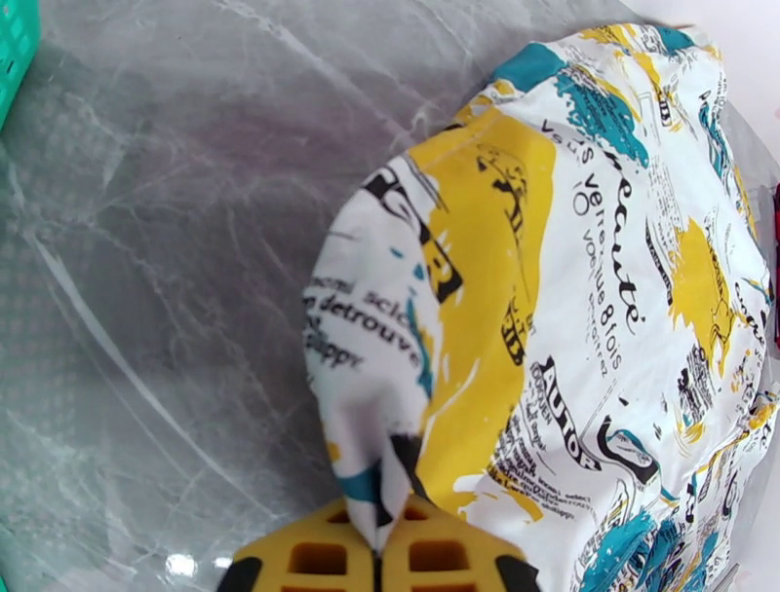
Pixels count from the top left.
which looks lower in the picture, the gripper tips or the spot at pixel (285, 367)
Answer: the gripper tips
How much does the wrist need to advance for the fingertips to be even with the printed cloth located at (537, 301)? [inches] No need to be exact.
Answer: approx. 3 inches
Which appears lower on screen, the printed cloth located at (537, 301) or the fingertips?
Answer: the fingertips
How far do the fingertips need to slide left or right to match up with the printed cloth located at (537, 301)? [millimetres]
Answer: right: 57 millimetres
